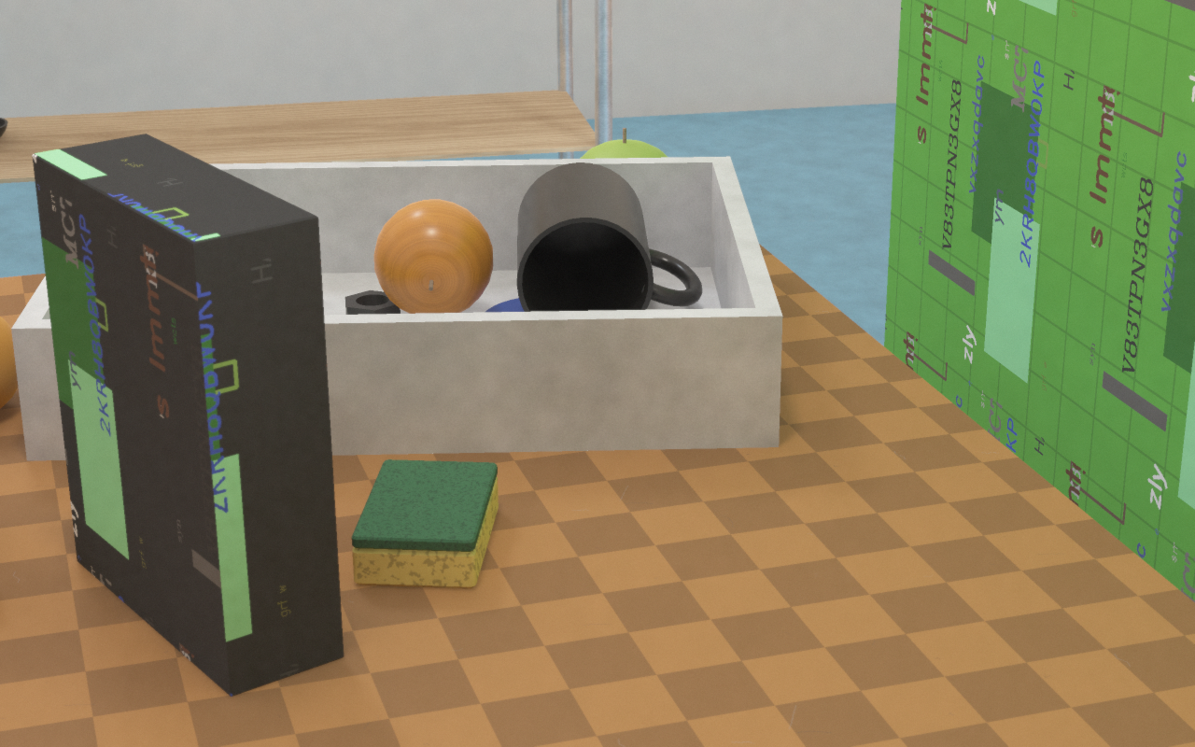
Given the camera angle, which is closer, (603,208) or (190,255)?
(190,255)

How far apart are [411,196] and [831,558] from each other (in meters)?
0.476

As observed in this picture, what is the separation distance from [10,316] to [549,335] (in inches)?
16.14

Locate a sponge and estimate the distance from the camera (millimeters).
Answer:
(426, 524), 974 millimeters

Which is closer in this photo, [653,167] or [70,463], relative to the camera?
[70,463]

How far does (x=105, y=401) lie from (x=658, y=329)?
0.998ft

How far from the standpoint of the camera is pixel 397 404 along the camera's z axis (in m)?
1.100

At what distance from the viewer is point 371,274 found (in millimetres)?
1370

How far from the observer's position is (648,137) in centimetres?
465.5

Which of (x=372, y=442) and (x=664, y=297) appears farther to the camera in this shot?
(x=664, y=297)

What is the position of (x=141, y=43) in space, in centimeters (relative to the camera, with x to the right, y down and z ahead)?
(-99.7, -72.2, 455.7)

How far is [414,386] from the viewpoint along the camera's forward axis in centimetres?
109.7

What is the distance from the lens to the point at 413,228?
1.228 m

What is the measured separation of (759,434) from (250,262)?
375mm

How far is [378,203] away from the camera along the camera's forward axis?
1.357 meters

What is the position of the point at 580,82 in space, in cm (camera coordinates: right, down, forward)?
(-4.0, -66.6, 476.9)

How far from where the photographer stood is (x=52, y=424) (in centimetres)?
109.8

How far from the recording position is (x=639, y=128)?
4.729m
